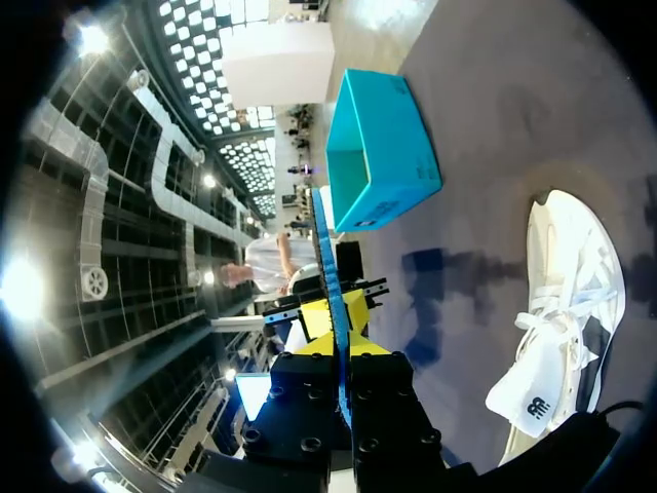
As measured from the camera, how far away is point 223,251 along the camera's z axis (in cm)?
729.4

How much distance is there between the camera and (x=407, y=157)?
335 millimetres

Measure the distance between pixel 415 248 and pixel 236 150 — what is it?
8.176m

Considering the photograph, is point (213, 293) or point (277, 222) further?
point (277, 222)

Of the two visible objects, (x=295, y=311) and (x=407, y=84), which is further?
(x=407, y=84)

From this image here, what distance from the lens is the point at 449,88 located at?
254 millimetres

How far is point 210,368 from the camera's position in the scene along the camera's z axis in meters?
5.374

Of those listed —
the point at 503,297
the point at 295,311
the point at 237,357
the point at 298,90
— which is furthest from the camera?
the point at 237,357

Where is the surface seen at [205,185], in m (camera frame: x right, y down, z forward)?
(-4.842, -2.371, 6.255)

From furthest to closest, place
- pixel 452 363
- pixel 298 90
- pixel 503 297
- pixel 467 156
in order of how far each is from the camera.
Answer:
pixel 298 90 > pixel 452 363 > pixel 467 156 > pixel 503 297

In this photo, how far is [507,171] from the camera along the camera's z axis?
0.658 ft

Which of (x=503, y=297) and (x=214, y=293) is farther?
(x=214, y=293)

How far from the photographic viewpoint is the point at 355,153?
0.714 meters

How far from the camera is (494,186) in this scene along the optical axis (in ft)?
0.755

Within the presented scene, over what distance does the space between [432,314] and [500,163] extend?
1.064ft

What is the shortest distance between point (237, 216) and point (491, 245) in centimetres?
875.3

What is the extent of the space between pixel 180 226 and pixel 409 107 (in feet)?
22.406

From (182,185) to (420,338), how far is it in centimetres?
720.8

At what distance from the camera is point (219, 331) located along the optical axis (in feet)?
19.112

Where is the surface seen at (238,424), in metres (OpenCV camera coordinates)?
(-3.797, 6.269, 5.286)

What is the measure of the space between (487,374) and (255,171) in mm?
8640

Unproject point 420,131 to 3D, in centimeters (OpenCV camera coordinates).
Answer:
(14.8, -23.0, 34.8)

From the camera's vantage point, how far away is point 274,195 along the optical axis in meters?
7.356
